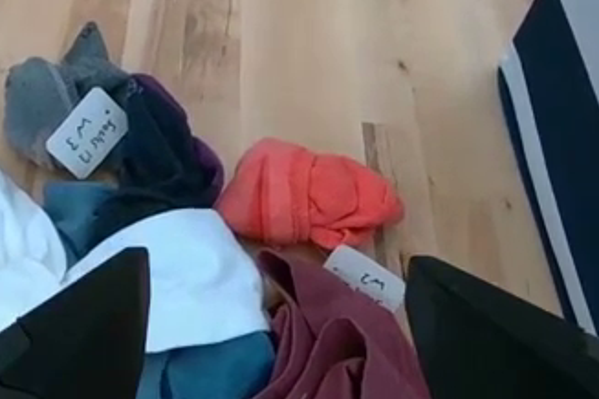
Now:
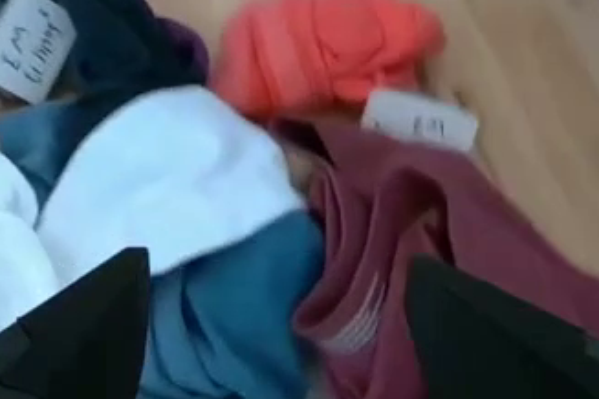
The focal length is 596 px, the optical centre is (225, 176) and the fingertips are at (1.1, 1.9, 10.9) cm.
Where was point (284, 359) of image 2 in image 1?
out of view
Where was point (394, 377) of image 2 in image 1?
out of view
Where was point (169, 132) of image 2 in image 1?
[184, 243]
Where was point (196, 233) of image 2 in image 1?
[185, 328]
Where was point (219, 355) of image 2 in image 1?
out of view
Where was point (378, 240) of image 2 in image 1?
[312, 370]
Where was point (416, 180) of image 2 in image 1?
[350, 331]
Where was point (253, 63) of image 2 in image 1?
[256, 196]
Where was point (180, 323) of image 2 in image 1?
[157, 392]
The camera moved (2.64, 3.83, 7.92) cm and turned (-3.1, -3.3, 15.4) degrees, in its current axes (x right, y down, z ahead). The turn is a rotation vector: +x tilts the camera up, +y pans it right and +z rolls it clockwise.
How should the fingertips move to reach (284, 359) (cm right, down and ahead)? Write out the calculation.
Match in image 1: out of view, so can't triangulate
Depth by eye ≈ 20.5 cm
Right of the camera = (x − centre x) × depth ÷ focal length = (284 − 225) × 20.5 ÷ 596 = 2.0 cm
Down from the camera = (y − centre y) × depth ÷ focal length = (359 − 176) × 20.5 ÷ 596 = 6.3 cm
Offset = (right, down, depth) − fingertips = (2.0, 6.3, 20.5) − (1.1, 1.9, 10.9) = (0.9, 4.4, 9.6) cm
Is that point where the fingertips would close? no
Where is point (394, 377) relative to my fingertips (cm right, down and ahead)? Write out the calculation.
Match in image 1: out of view, so can't triangulate
Depth by eye ≈ 19.0 cm
Right of the camera = (x − centre x) × depth ÷ focal length = (394 − 225) × 19.0 ÷ 596 = 5.4 cm
Down from the camera = (y − centre y) × depth ÷ focal length = (377 − 176) × 19.0 ÷ 596 = 6.4 cm
Offset = (right, down, depth) − fingertips = (5.4, 6.4, 19.0) − (1.1, 1.9, 10.9) = (4.3, 4.5, 8.1) cm
Is that point where the fingertips would close? no
